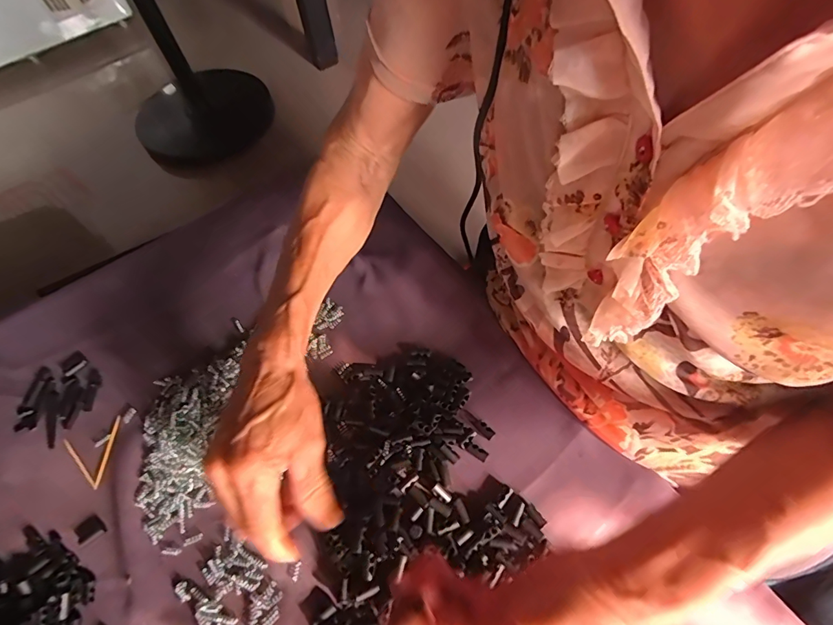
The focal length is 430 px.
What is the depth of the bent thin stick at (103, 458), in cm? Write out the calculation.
Endpoints: (63, 444), (122, 417)
True span ≈ 5.8 cm
Span in the image = √((122 - 63)² + (444 - 417)²) = 65 px
Distance = focal length · true span / span in the image = 430 · 5.8 / 65 = 38.4 cm
